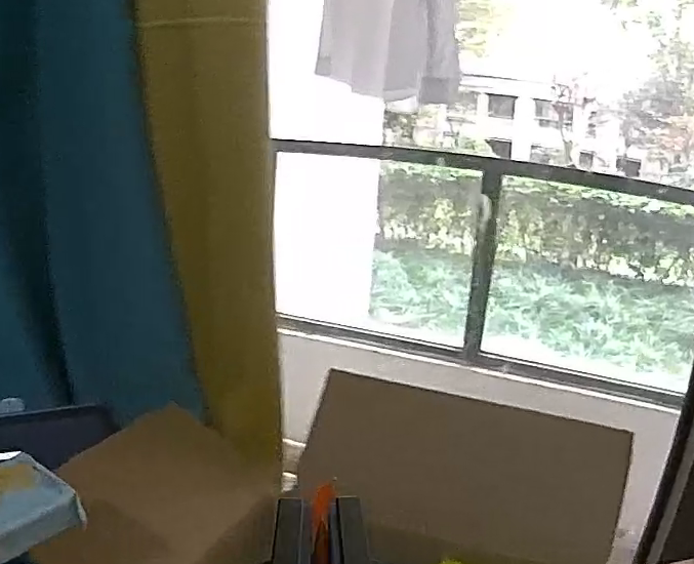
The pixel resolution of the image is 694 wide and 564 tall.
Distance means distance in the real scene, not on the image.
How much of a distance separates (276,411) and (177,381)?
3.36 inches

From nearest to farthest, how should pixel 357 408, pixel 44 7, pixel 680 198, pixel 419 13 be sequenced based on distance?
1. pixel 44 7
2. pixel 357 408
3. pixel 419 13
4. pixel 680 198

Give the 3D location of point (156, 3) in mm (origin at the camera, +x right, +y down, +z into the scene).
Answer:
(-123, -187, 377)

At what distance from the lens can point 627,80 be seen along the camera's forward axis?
1.630 m

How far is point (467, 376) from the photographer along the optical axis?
75.83 inches

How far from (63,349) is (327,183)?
1641mm

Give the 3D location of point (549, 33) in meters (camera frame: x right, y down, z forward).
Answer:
(0.596, -0.739, 1.694)

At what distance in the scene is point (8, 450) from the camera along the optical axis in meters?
0.484

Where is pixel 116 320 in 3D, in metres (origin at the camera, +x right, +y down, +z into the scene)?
(-0.183, 0.028, 0.479)

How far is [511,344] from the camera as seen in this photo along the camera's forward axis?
6.377 feet

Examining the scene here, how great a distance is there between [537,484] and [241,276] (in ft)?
0.898

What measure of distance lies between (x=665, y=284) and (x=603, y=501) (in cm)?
148.4

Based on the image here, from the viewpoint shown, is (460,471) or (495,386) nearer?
(460,471)

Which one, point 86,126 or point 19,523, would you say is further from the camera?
point 86,126

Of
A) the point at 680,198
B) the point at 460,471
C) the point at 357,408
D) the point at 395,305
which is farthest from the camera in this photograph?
the point at 395,305

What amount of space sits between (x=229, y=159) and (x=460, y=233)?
158.0 cm

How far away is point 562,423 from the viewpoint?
18.59 inches

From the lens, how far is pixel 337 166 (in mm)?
2073

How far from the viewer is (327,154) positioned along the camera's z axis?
2.074m

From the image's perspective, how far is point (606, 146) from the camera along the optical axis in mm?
1702

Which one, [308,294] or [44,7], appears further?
[308,294]

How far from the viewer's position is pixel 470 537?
0.450 metres

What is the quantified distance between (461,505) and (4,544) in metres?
0.349
